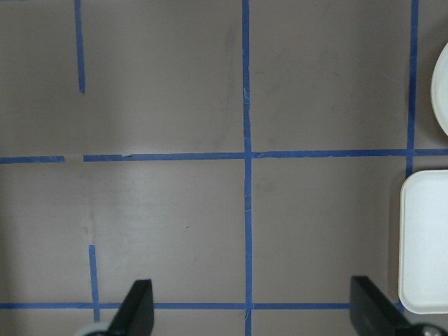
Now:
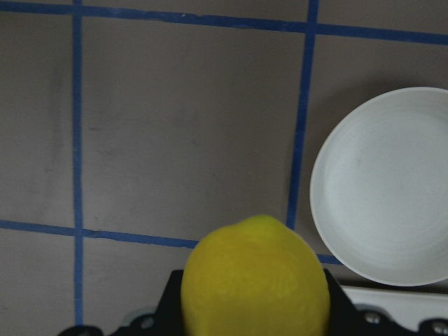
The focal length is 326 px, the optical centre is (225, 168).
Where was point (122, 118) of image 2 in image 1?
[280, 62]
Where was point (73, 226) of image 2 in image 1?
[243, 150]
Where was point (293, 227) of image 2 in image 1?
[413, 130]
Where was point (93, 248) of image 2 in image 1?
[259, 166]
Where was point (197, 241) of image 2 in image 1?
[341, 150]
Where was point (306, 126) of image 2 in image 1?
[417, 52]
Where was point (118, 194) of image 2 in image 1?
[278, 121]
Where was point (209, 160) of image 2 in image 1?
[347, 86]
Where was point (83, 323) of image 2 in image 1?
[251, 229]
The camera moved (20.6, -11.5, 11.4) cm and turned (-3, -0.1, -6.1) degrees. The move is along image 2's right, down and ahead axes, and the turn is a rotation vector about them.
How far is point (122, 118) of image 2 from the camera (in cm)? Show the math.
In image 1: (280, 62)
Lens distortion: small
Without the rotation = (280, 62) rotated by (3, 0.1, 6.1) degrees = (294, 49)
Disparity in x = 294 - 122 = 172 px
Pixels from centre = 294 - 225 = 69 px
Depth = (focal length × move right - pixels from centre × move ahead) / disparity = (326 × 20.6 - 69 × 11.4) / 172 = (6715.6 - 786.6) / 172 = 5929 / 172 = 34.5 cm
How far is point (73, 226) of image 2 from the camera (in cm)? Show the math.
In image 1: (243, 150)
Lens distortion: small
Without the rotation = (243, 150) rotated by (3, 0.1, 6.1) degrees = (246, 135)
Disparity in x = 246 - 73 = 173 px
Pixels from centre = 246 - 225 = 21 px
Depth = (focal length × move right - pixels from centre × move ahead) / disparity = (326 × 20.6 - 21 × 11.4) / 173 = (6715.6 - 239.4) / 173 = 6476.2 / 173 = 37.4 cm
